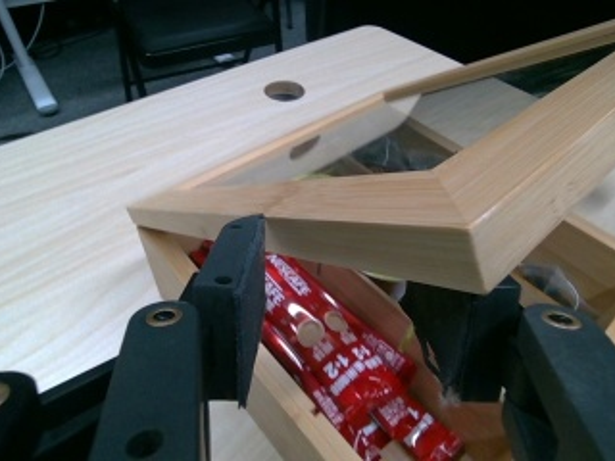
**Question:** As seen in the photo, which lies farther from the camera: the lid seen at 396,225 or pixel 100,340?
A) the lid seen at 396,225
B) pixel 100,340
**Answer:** B

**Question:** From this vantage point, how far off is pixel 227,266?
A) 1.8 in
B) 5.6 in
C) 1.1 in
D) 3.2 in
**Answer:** D

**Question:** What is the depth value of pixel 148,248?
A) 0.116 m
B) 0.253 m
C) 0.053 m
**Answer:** B

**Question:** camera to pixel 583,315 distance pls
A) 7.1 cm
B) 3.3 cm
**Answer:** A

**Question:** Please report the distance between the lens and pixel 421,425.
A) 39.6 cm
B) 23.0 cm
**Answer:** B

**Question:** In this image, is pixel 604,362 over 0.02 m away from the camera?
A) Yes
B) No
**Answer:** A

